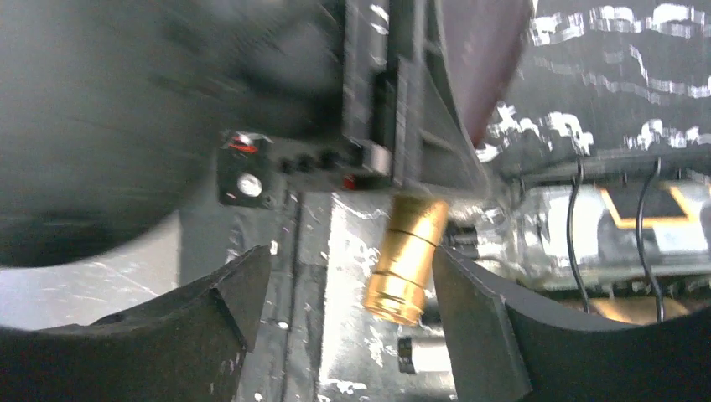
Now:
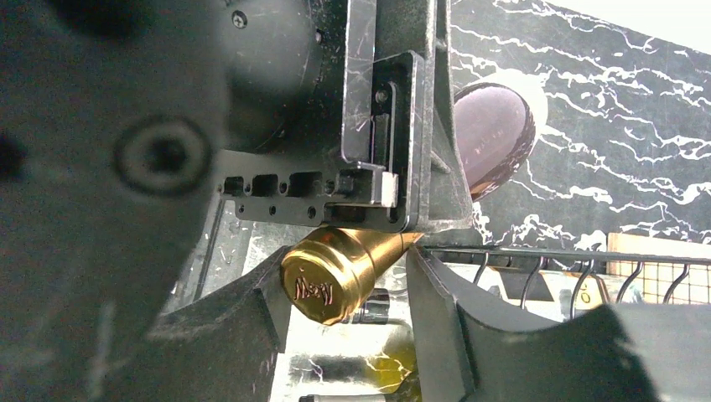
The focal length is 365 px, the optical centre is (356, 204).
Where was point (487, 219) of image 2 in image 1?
[590, 136]
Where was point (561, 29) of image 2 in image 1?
out of view
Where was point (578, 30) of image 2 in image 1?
out of view
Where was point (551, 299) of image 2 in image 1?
[684, 215]
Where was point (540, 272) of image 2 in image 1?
[665, 188]
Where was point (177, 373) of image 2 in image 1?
on the gripper
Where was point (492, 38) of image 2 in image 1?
out of view
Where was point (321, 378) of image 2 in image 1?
[421, 324]
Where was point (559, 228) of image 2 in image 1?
[695, 130]
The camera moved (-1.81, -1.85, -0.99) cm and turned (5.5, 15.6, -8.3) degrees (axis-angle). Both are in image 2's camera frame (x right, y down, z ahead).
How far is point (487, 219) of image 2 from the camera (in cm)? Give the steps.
In image 1: (590, 136)
Lens distortion: small
Without the rotation = (590, 136) rotated by (-5.5, -15.6, 8.3) degrees = (471, 201)
Shift in y = 201 - 219 = -18 px
Pixels from centre = 201 - 204 = -3 px
Depth = (focal length × move down - pixels from centre × move ahead) / shift = (365 × (-1.85) - (-3) × (-0.99)) / (-18) = (-675.25 - 2.97) / (-18) = -678.22 / (-18) = 37.7 cm
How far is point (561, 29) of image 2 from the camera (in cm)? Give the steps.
In image 1: out of view, so can't triangulate
Estimated depth ≈ 40.6 cm
